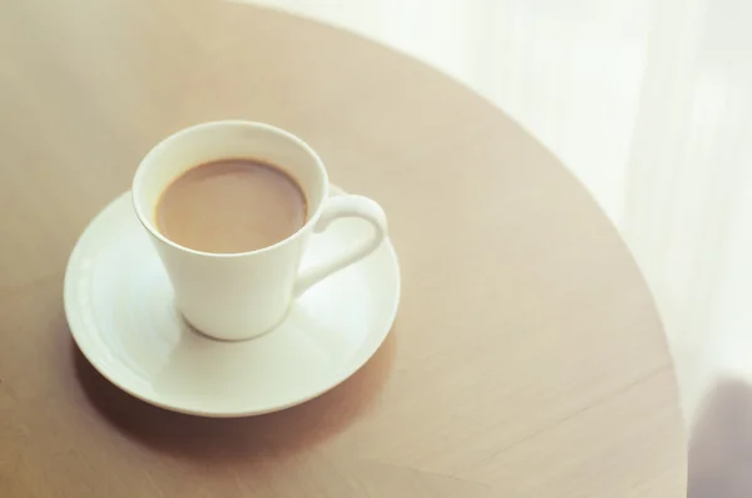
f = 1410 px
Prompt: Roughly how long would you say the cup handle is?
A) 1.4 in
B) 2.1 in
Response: B) 2.1 in

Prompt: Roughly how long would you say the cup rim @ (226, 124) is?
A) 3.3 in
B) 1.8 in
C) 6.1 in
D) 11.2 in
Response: A) 3.3 in

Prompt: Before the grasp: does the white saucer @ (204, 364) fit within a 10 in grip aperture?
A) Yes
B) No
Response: A) Yes

